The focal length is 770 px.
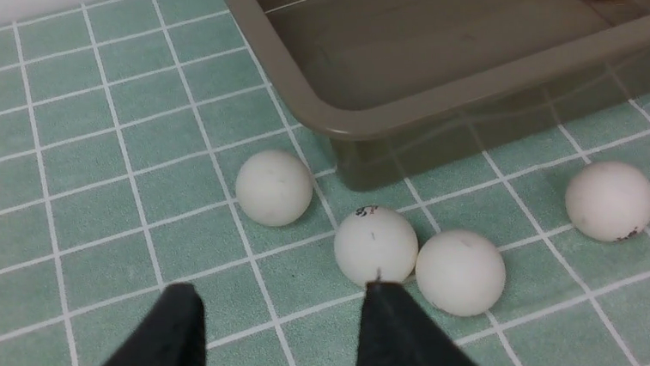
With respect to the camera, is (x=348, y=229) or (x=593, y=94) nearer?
(x=348, y=229)

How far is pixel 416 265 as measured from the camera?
1.220 feet

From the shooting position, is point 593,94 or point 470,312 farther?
point 593,94

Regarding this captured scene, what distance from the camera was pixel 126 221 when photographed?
16.25 inches

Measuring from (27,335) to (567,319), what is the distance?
0.257 m

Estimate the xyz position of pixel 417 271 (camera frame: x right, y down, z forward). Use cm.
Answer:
(4.3, 4.1, 36.7)

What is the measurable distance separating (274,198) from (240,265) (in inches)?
1.57

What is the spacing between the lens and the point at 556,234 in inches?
16.00

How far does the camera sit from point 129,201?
421mm

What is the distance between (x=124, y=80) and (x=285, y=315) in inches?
7.84

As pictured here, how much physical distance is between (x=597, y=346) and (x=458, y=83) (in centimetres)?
13.6

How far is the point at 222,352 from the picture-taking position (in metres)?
0.365

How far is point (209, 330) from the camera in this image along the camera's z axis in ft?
1.222

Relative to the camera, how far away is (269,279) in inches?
15.36

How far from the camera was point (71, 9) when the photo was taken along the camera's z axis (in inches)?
20.83

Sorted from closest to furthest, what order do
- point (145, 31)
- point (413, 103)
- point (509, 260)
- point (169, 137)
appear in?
point (413, 103), point (509, 260), point (169, 137), point (145, 31)

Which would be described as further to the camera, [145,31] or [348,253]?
[145,31]

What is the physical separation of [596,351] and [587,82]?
13.4 cm

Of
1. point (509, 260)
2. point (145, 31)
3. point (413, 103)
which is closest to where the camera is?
point (413, 103)

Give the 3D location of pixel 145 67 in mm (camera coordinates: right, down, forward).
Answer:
(-116, -75, 491)

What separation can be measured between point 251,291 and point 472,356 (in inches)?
4.26

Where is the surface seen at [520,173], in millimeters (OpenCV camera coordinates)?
(106, -6, 432)

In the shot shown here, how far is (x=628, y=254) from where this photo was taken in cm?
39.9
